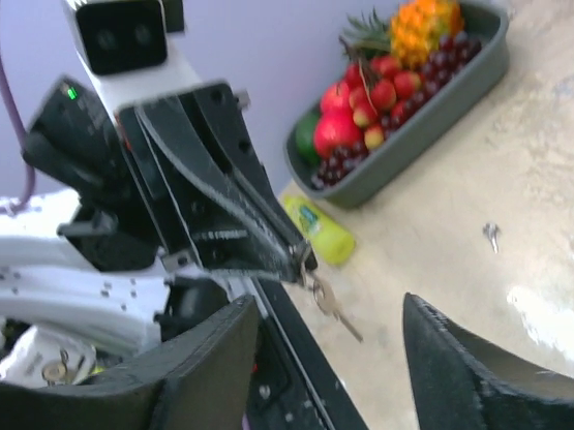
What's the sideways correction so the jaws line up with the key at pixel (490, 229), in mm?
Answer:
Right 169 mm
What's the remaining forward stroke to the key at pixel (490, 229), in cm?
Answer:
21.4 cm
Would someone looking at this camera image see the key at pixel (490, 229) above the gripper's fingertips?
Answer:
Yes
